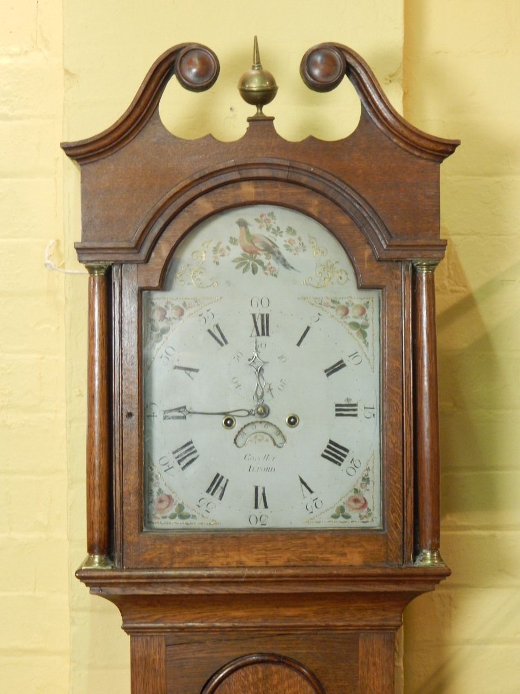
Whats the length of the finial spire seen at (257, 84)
0.11 m

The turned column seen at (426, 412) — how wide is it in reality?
0.03 m

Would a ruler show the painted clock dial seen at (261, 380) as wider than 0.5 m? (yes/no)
no

